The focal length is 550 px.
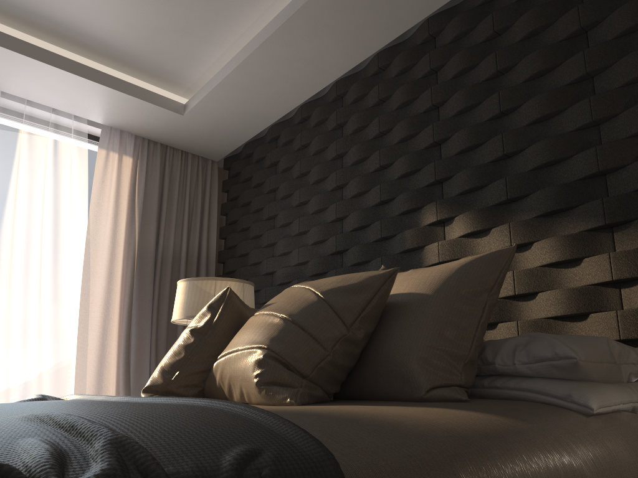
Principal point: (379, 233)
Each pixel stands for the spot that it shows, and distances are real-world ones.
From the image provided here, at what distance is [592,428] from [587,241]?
86 cm

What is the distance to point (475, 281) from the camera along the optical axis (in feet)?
5.47

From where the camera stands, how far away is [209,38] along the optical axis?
330cm

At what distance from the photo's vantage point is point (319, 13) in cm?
281

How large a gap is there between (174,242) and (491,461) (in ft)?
12.4

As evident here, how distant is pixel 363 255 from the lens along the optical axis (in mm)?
2945

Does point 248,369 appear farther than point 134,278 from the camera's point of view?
No

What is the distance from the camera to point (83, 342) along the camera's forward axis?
362 cm

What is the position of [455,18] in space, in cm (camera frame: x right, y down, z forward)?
(37, -105, 267)

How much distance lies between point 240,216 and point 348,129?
1.39 meters

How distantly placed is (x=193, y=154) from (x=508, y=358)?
3.62 meters

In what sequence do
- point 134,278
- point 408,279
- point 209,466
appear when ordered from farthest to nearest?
point 134,278 → point 408,279 → point 209,466

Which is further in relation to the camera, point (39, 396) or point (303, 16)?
point (303, 16)

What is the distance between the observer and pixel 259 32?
3.09 meters

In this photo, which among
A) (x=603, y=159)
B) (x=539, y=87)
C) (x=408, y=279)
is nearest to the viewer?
(x=408, y=279)

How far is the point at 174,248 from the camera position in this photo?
14.0ft

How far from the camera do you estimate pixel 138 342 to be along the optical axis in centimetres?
385

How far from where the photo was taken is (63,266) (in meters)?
3.61

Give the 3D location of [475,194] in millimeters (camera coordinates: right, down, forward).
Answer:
(432, -175, 2452)

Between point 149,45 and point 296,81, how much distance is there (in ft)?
2.99

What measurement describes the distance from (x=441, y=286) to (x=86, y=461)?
1147 mm

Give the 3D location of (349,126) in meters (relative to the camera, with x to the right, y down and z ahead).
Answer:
(-0.18, -0.64, 3.27)
